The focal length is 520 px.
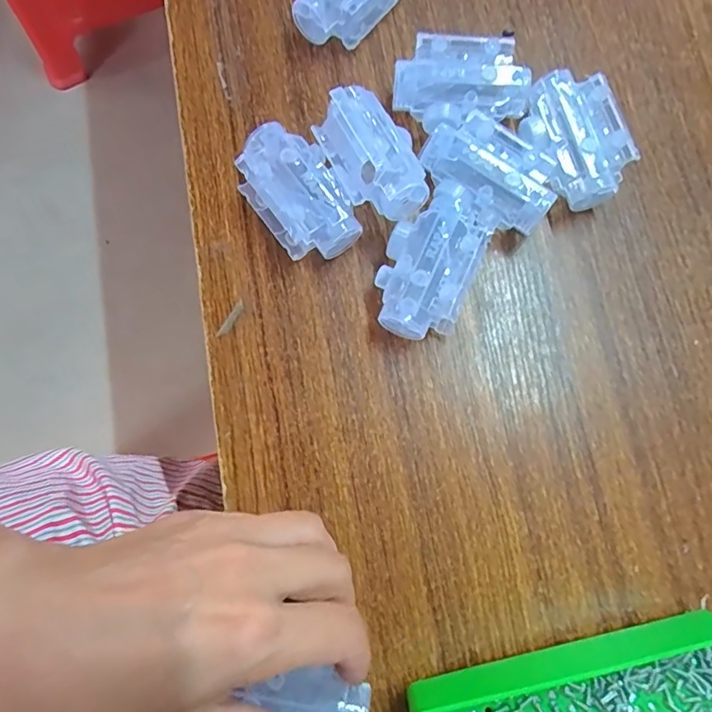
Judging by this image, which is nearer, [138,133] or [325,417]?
[325,417]

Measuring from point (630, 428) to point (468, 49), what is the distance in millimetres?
210

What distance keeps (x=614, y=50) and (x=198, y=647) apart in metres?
0.360

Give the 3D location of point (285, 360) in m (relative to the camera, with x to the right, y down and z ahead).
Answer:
(-0.036, 0.002, 0.262)

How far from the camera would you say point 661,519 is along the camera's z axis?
0.251 metres

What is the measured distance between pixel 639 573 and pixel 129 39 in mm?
1133

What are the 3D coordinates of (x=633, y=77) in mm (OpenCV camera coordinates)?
(158, -159, 294)

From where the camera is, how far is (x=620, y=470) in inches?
10.02

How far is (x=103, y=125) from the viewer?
3.425 feet

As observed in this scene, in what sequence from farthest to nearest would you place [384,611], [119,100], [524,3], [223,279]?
[119,100], [524,3], [223,279], [384,611]

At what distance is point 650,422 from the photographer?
0.849 feet

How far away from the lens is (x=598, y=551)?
9.78 inches

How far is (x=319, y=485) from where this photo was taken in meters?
0.251

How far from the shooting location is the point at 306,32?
0.282m

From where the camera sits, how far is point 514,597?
0.799 ft

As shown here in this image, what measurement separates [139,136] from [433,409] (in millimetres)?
1037

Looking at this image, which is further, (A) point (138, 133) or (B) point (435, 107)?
(A) point (138, 133)

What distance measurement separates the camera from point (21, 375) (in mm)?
899

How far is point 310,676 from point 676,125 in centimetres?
34.0

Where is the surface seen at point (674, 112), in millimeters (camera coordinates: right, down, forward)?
(180, -138, 292)

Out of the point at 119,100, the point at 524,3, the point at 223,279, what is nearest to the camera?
the point at 223,279

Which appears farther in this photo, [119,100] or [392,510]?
[119,100]

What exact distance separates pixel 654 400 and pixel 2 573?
28.4 cm
